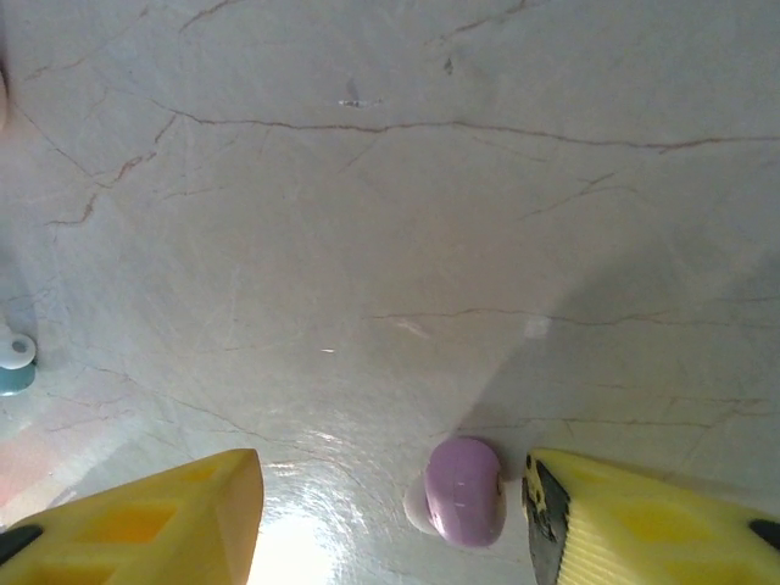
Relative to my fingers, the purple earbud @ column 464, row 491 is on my right.
